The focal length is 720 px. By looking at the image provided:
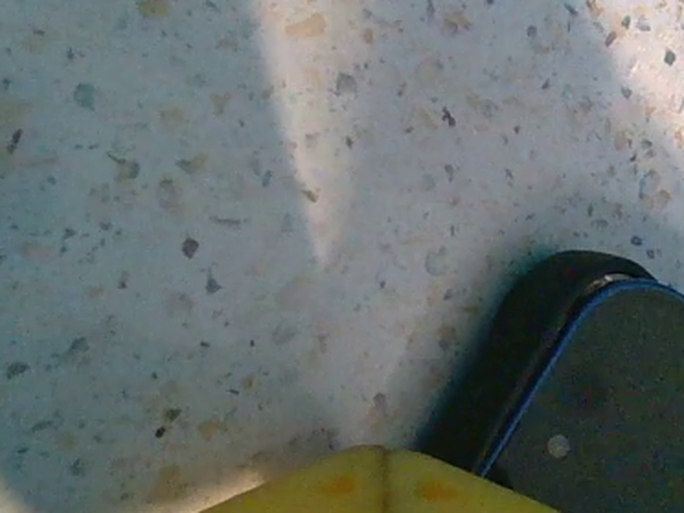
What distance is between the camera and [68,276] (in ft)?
0.254

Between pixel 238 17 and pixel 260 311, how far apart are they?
3.5 cm

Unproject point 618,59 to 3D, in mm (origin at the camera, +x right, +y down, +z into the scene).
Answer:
(47, -33, 117)

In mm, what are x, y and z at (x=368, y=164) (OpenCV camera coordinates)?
(4, -12, 95)

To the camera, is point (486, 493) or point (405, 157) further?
point (405, 157)

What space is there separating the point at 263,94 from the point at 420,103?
0.077 ft

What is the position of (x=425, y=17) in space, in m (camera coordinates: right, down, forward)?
(0.011, -0.033, 0.096)

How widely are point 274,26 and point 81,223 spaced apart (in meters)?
0.032

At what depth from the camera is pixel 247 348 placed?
0.089 m

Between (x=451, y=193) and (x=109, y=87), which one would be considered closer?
(x=109, y=87)

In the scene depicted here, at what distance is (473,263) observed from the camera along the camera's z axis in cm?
10.6

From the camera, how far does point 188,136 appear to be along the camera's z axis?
82mm

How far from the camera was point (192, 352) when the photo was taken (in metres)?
0.085

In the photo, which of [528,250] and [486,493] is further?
[528,250]

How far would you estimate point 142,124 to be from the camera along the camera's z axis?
79 mm

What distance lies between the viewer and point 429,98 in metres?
0.098

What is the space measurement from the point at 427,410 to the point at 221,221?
4.2 cm

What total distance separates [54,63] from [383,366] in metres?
0.056

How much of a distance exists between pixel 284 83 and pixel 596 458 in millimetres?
72

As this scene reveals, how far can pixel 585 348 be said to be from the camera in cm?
10.4

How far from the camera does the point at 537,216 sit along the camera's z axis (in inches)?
4.39
